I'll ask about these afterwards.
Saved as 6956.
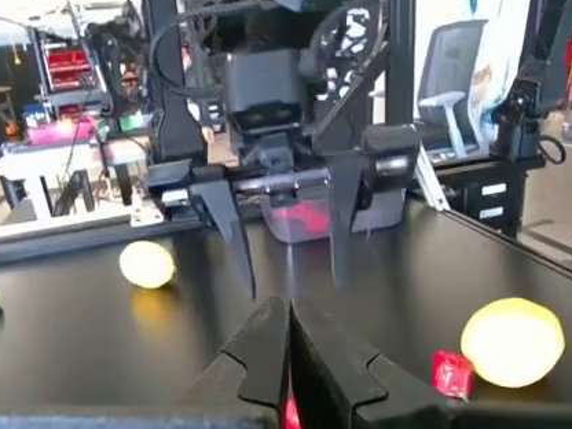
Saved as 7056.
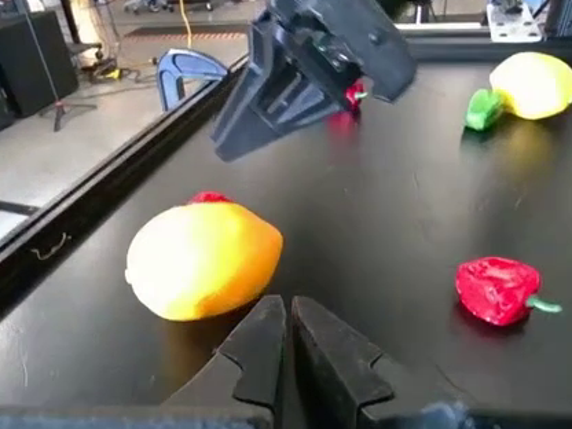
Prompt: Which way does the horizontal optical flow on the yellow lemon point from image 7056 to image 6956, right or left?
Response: Right.

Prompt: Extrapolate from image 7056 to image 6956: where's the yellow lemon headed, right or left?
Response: Right.

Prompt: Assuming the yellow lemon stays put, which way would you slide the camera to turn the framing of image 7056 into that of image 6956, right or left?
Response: Left.

